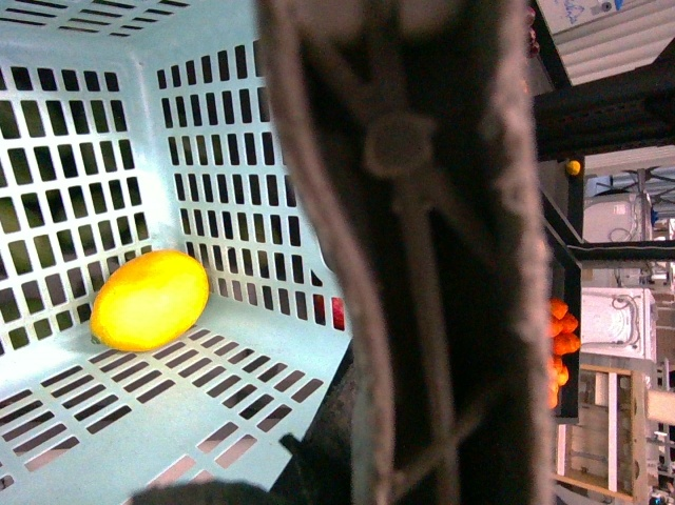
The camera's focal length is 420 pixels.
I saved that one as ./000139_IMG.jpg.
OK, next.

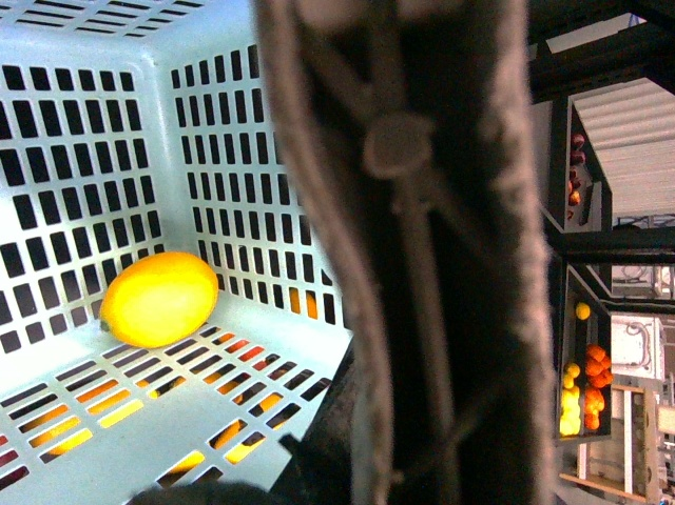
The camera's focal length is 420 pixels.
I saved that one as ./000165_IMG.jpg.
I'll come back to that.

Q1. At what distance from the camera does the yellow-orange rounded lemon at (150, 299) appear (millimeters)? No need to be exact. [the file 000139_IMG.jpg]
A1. 296 mm

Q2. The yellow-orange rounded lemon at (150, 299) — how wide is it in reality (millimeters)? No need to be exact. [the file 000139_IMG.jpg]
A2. 89 mm

